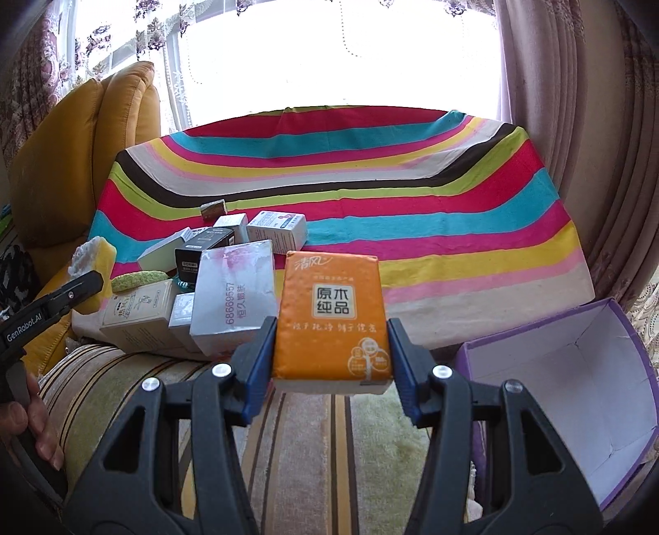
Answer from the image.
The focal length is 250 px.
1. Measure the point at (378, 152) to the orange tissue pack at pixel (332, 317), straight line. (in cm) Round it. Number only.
60
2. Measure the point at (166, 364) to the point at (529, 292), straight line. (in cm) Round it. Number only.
42
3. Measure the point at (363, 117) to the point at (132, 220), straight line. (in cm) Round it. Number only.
62
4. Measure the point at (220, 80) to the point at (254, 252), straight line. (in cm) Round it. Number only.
68
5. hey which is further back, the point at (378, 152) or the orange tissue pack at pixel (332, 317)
point at (378, 152)
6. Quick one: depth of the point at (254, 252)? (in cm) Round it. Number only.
21
